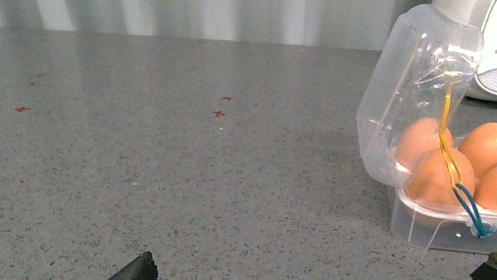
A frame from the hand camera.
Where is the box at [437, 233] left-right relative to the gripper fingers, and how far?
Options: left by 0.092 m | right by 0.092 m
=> right by 0.092 m
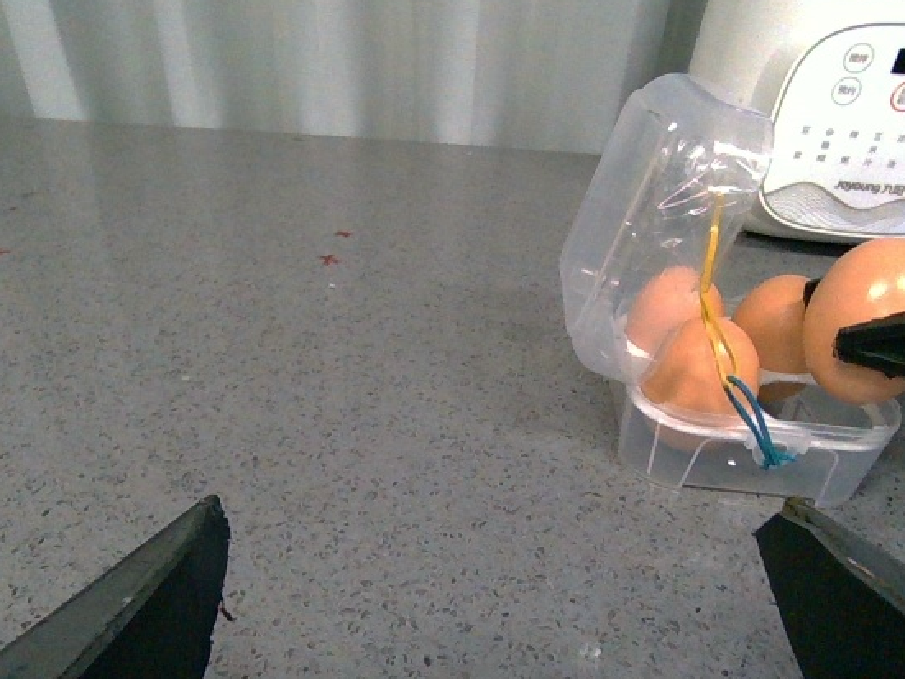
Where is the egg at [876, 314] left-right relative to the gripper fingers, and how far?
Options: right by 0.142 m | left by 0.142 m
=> right by 0.142 m
